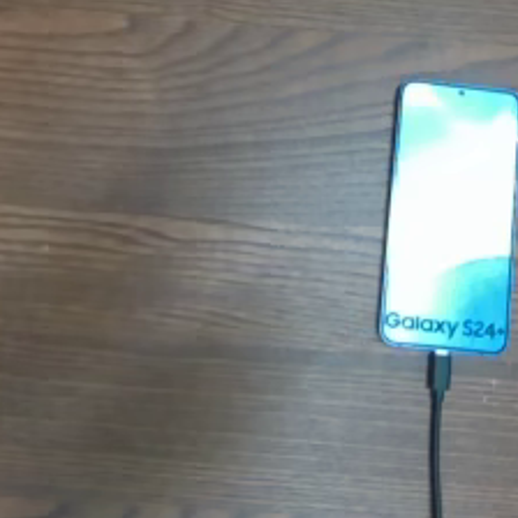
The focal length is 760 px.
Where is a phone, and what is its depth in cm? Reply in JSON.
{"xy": [459, 121], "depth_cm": 45.4}
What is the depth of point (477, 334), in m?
0.435
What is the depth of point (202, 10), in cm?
46.5
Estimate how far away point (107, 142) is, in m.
0.449
